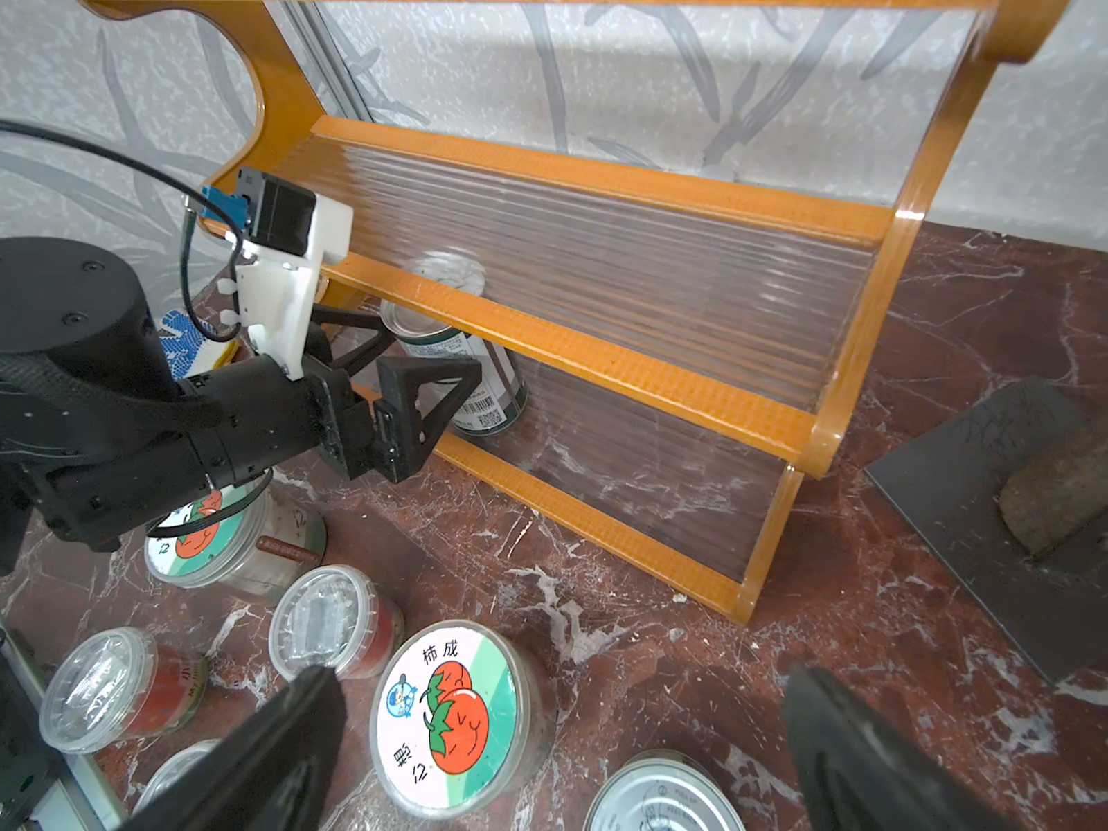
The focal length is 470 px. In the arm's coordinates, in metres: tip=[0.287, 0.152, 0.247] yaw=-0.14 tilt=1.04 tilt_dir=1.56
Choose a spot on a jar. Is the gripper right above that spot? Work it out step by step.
Jar: at (462, 719)
Where the gripper would land: (644, 719)
Error right in the picture ≈ -0.086 m
Error up in the picture ≈ -0.002 m
Picture right, in the arm's axes = (cos(yaw), sin(yaw)) = (cos(-0.14), sin(-0.14)) = (0.990, -0.140)
Picture up, in the arm's axes = (-sin(yaw), cos(yaw)) = (0.140, 0.990)
Move = error right × picture right + error up × picture up = -0.086 × (0.990, -0.140) + (-0.002) × (0.140, 0.990) = (-0.085, 0.010) m
Target = tip + move = (0.287, 0.152) + (-0.085, 0.010) = (0.202, 0.162) m
Length of the move = √((-0.085)² + 0.010²) = 0.086 m
Lined up (within 0.02 m)? 0.086 ≥ 0.02, so no
